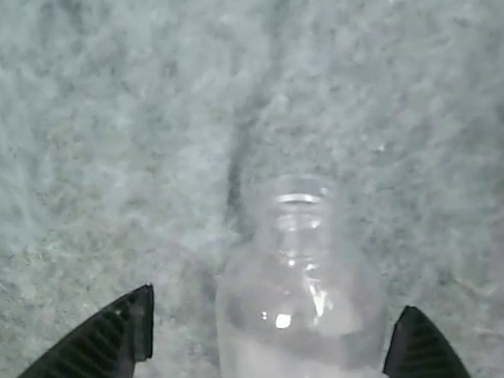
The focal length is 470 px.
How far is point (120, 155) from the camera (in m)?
0.129
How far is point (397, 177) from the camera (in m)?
0.124
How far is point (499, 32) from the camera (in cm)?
10.5
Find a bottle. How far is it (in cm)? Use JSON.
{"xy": [302, 316], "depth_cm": 14.1}
